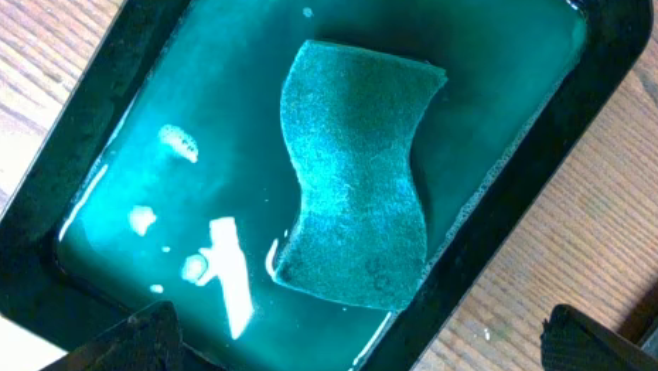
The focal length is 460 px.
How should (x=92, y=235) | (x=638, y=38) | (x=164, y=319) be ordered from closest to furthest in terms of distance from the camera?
1. (x=164, y=319)
2. (x=638, y=38)
3. (x=92, y=235)

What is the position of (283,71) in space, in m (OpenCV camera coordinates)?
(-0.022, -0.056, 0.226)

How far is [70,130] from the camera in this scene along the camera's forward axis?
0.209 meters

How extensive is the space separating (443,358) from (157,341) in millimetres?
198

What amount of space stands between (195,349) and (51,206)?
4.06 inches

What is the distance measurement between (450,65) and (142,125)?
156mm

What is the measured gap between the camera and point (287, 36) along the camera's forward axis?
222 mm

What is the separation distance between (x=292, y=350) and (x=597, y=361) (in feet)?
0.655

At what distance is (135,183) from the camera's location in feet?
0.788

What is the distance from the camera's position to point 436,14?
21.6 centimetres

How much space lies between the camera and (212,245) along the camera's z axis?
0.244 meters

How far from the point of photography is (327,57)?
0.196m

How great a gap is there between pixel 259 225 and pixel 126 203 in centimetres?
6.9

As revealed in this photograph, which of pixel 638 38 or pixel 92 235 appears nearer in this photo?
pixel 638 38

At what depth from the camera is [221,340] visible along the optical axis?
254 millimetres

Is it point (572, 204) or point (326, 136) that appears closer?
point (326, 136)

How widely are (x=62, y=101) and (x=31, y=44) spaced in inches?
1.20

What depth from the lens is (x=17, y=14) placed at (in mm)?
231

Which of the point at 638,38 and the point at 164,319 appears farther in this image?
the point at 638,38

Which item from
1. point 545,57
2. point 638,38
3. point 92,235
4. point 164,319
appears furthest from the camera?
point 92,235

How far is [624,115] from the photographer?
222mm

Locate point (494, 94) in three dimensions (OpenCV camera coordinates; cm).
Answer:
(8.3, -4.6, 22.2)

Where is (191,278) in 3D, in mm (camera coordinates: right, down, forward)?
(-71, 48, 248)
